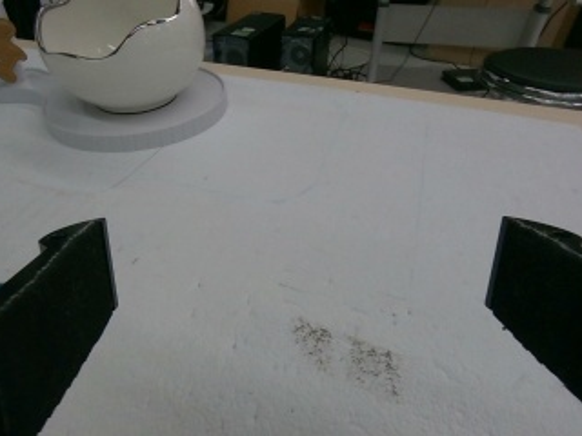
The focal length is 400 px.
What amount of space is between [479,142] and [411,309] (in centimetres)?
19.4

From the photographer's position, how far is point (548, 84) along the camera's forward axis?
37.63 inches

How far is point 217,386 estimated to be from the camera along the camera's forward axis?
16.7 cm

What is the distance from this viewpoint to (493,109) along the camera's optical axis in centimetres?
42.3

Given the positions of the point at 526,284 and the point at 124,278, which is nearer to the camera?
the point at 526,284

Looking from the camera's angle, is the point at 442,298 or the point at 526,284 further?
the point at 442,298

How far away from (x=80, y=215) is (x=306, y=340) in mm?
167

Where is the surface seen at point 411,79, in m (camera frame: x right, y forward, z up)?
(0.641, 2.167, 0.745)

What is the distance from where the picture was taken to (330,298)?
0.676ft

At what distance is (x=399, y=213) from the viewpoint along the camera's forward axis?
0.261 metres

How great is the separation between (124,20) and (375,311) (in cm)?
33.8

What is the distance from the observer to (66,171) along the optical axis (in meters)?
0.284

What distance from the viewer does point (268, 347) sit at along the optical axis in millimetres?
182

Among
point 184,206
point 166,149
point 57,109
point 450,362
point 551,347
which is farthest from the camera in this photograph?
point 57,109

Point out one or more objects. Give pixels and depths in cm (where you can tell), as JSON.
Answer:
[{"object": "white egg-shaped bowl", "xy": [119, 46]}, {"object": "mat", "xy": [346, 349], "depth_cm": 18.4}]

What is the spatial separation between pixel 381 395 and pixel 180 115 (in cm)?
26.1

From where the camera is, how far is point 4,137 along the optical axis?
321 millimetres

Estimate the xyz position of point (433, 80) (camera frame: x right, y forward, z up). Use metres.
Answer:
(0.751, 2.156, 0.729)
